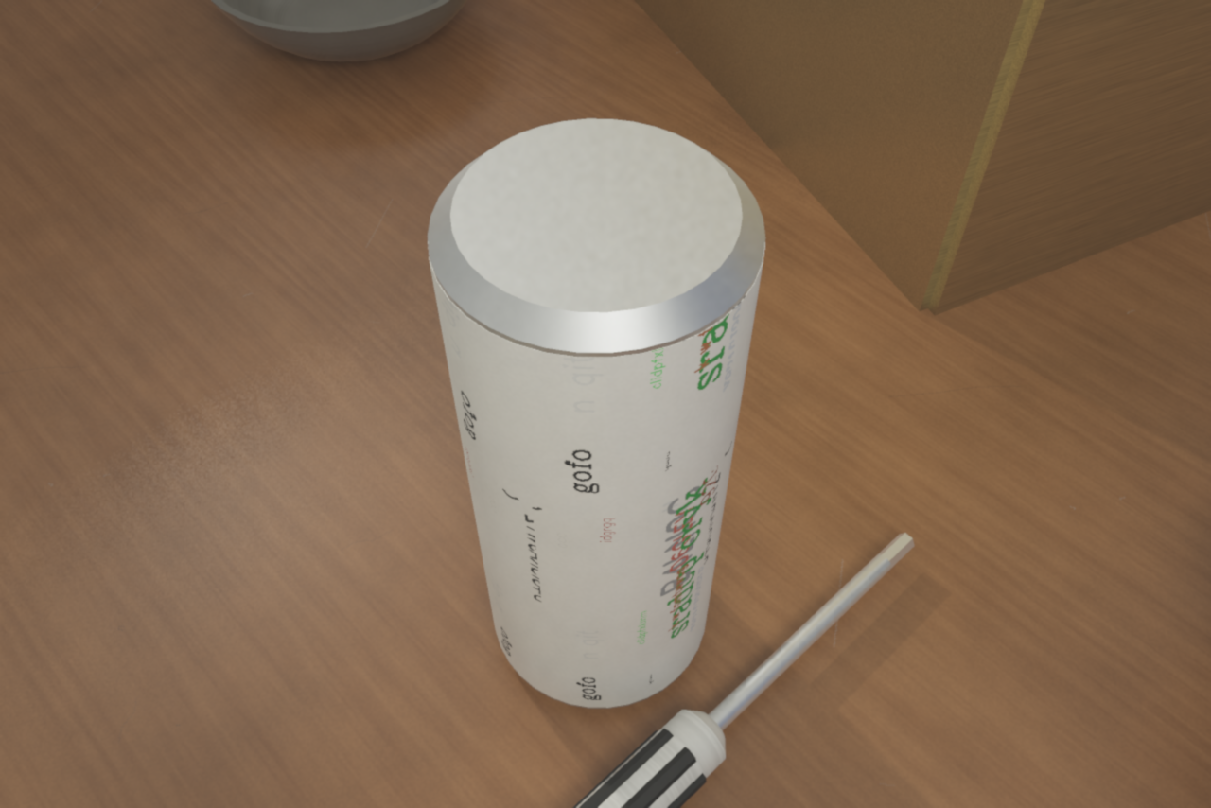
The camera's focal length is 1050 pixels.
Which is at a greater distance from the camera, the spot at (677, 183) or the spot at (1124, 476)?
The spot at (1124, 476) is the farther one.
Which is at a greater distance from the camera, the spot at (658, 622) or the can at pixel (597, 391)?
The spot at (658, 622) is the farther one.
Which is at a greater distance from the camera, the spot at (641, 574) or the spot at (307, 343)?
The spot at (307, 343) is the farther one.
Which is at a greater distance from the camera, the spot at (529, 213) or the spot at (698, 133)?
The spot at (698, 133) is the farther one.
What is the Euclidean distance between the can at pixel (597, 391) and the spot at (529, 213)? Give it in cm.
Roughly 3.0cm.
From the spot at (307, 343), how far is the spot at (658, 622)? Give it in cm.
About 16.1cm, straight-line.
From the spot at (677, 183), how far is the spot at (698, 133)? Give it in cm.
Just about 23.5cm.
